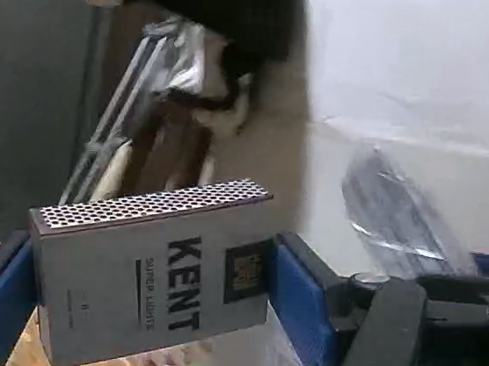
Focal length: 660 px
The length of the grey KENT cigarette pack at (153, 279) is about 2.0 inches.
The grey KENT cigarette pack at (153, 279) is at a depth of 5.4 inches.
